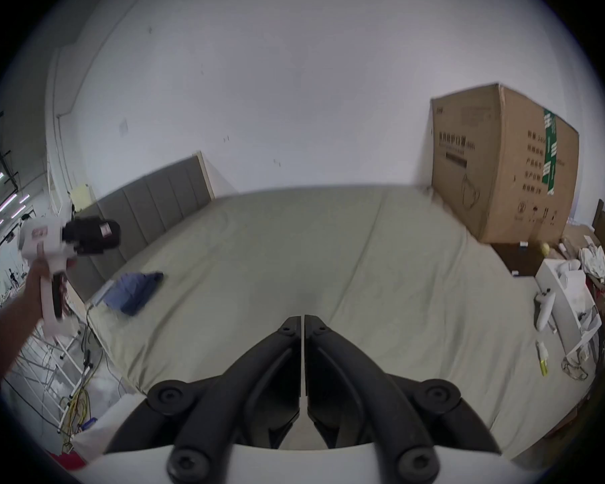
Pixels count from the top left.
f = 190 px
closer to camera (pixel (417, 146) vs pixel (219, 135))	pixel (417, 146)
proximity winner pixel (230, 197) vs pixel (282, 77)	pixel (282, 77)
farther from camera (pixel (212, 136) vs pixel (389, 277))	pixel (212, 136)
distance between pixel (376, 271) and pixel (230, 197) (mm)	1104
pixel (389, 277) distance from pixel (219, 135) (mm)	1288
